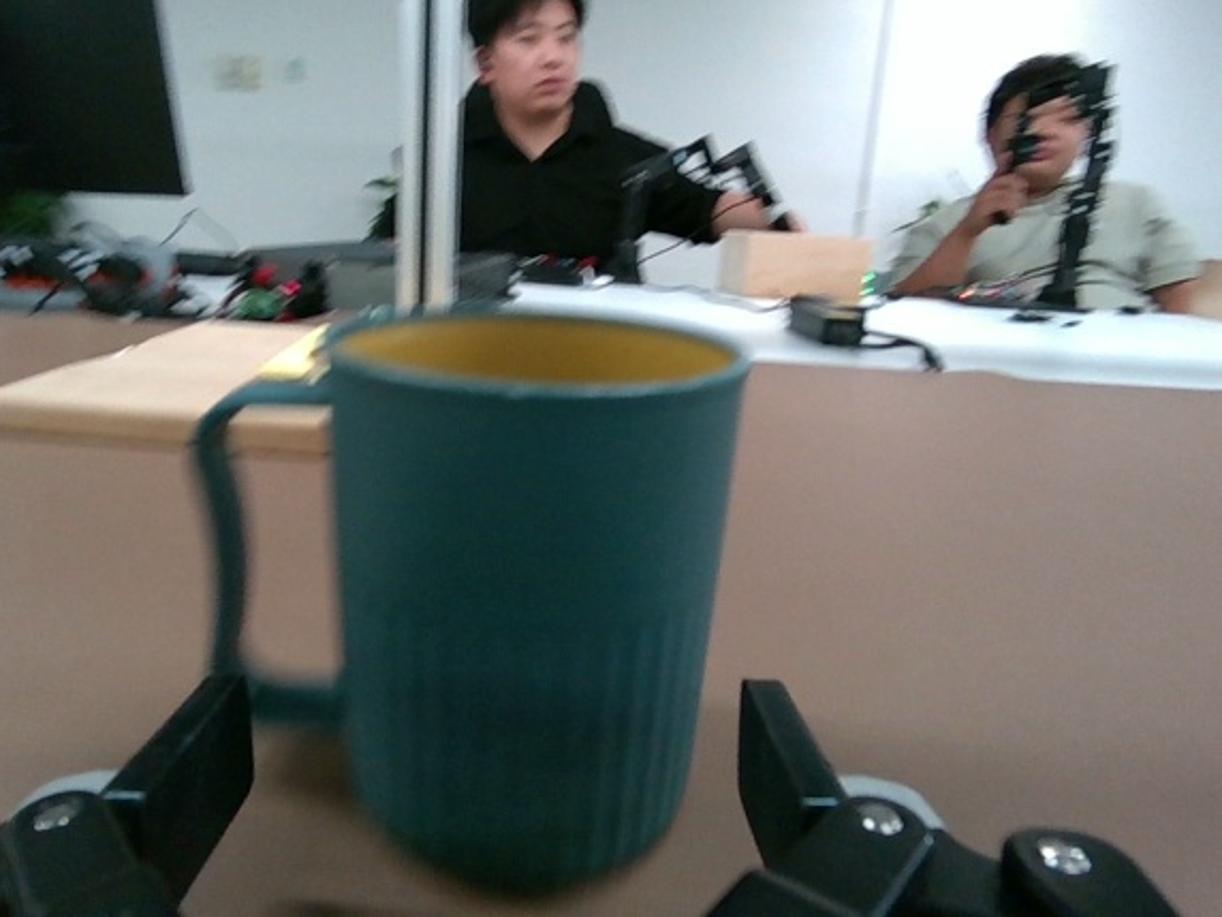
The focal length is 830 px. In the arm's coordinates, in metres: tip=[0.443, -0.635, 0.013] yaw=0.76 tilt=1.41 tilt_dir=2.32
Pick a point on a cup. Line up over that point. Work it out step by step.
Cup: at (530, 588)
Going straight down, the gripper lands at: (490, 818)
Gap right in the image ≈ 0.005 m
Gap up in the image ≈ -0.020 m, after correcting for the viewing angle (in raw pixels, the point is above the landing spot)
Image right, in the arm's axes = (cos(yaw), sin(yaw)) = (cos(0.76), sin(0.76)) = (0.725, 0.689)
Image up, in the arm's axes = (-sin(yaw), cos(yaw)) = (-0.689, 0.725)
Move = gap right × image right + gap up × image up = 0.005 × (0.725, 0.689) + (-0.020) × (-0.689, 0.725) = (0.017, -0.011) m
Goal = tip + move = (0.443, -0.635) + (0.017, -0.011) = (0.460, -0.646) m
Distance to move = √(0.017² + (-0.011)²) = 0.02025 m
Lined up already (within 0.02 m)? 0.02025 ≥ 0.02, so no
